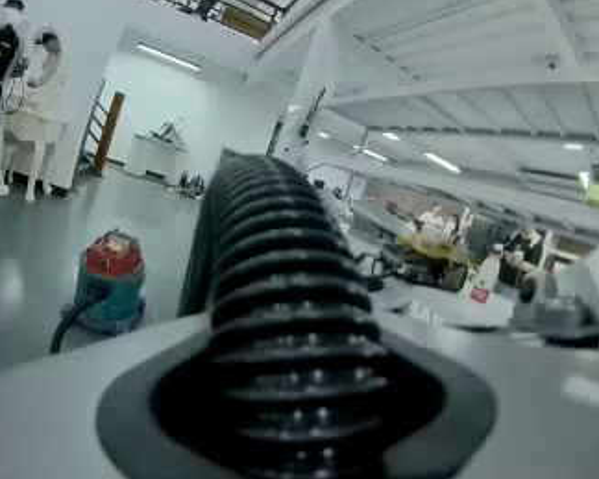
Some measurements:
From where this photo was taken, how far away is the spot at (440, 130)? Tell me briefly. About 1.67 m from the camera.
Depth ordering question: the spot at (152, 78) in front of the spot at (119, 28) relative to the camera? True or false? False
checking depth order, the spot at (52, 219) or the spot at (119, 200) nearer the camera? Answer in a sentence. It looks like the spot at (52, 219) is nearer.
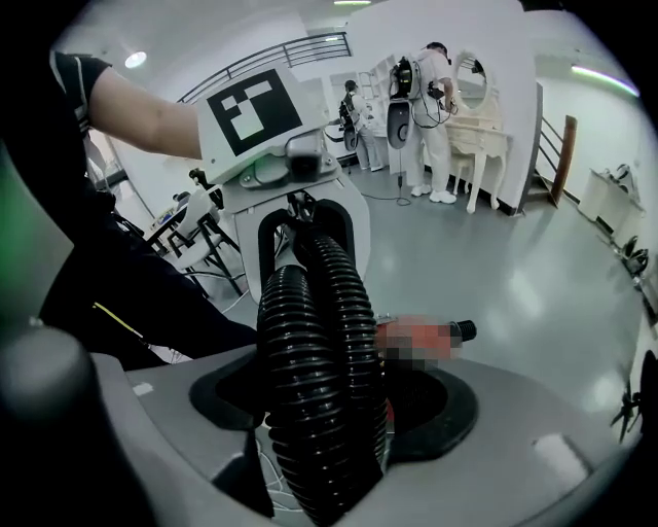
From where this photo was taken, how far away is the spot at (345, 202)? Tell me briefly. About 0.13 m from the camera.
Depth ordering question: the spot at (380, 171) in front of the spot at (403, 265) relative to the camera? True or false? False
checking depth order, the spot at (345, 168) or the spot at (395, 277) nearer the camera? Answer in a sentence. It looks like the spot at (395, 277) is nearer.
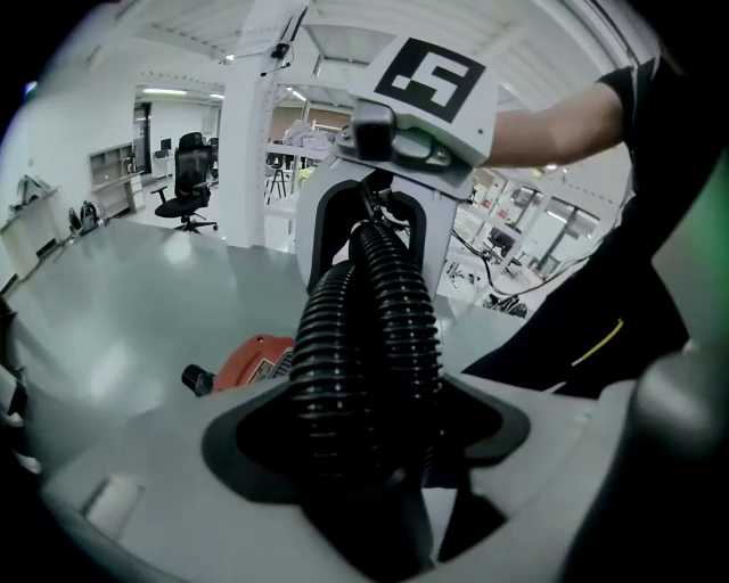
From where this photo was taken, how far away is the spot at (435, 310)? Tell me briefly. About 1.25 m from the camera.
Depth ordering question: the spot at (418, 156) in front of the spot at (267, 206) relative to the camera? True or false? True
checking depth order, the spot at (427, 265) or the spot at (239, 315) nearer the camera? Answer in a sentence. It looks like the spot at (427, 265) is nearer.
